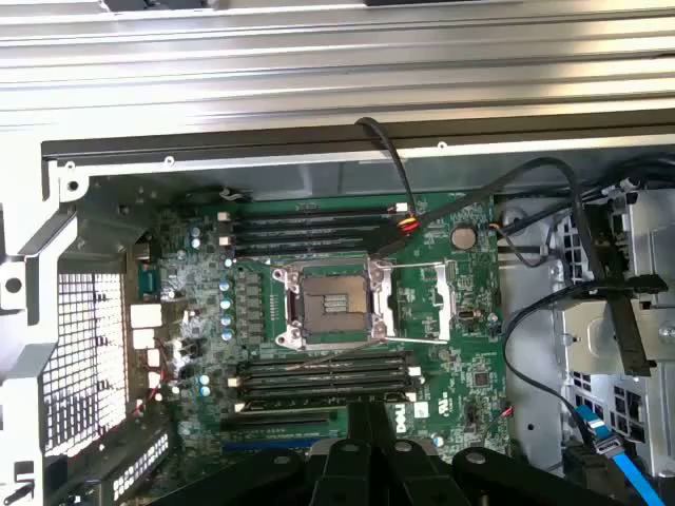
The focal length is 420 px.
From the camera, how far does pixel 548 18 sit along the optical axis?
0.39m

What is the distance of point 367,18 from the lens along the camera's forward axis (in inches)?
15.30

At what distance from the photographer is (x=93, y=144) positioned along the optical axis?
0.21 meters

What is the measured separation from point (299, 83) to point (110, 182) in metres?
0.21

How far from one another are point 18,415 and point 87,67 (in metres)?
0.32

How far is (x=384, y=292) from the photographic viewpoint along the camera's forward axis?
0.35m

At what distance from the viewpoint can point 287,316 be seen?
0.35 meters

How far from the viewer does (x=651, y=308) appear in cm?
28.0

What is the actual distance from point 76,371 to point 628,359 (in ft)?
1.11

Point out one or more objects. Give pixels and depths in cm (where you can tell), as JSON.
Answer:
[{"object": "black cable", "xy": [402, 168]}, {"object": "green motherboard", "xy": [464, 349], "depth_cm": 35.9}]

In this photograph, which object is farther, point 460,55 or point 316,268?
point 460,55

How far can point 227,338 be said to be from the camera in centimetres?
34.6

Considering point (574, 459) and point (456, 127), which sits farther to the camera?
point (574, 459)

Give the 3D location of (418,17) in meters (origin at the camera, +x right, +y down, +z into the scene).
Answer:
(0.077, -0.228, 0.390)

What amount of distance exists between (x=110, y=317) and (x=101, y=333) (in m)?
0.02

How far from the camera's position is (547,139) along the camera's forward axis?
21.3 cm

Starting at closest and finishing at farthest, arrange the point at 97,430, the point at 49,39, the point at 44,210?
the point at 44,210 < the point at 97,430 < the point at 49,39

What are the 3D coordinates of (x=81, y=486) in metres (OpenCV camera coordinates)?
(-0.147, 0.132, 0.237)
